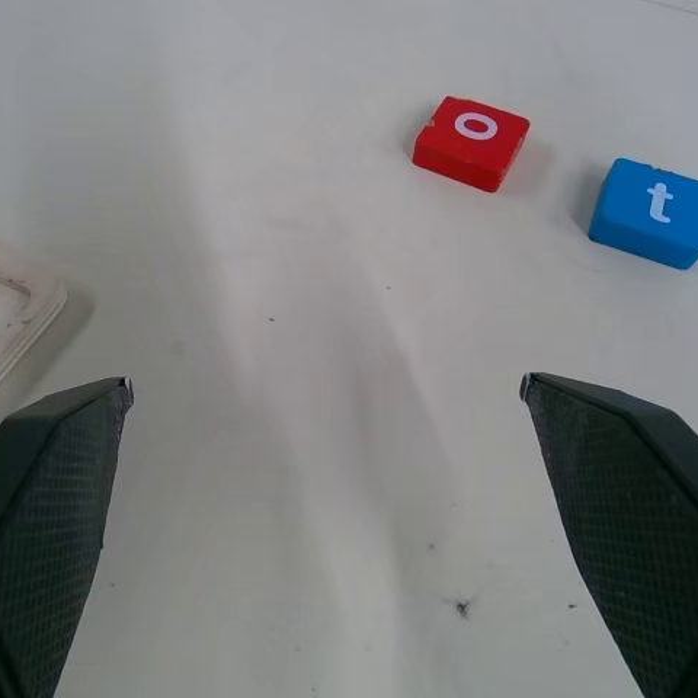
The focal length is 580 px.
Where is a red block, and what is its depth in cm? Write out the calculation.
Pixel: (473, 138)
Edge pixels: (428, 125), (514, 158)
Size in pixels = sqrt((514 - 428)**2 + (158 - 125)**2) = 92 px
Real size ~ 3.0 cm
Depth = focal length * real size / size in pixels = 580 * 3.0 / 92 = 18.9 cm
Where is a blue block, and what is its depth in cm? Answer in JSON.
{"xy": [653, 214], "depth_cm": 16.7}
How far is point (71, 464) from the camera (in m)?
0.076
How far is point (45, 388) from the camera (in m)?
0.151
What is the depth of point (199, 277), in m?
0.171
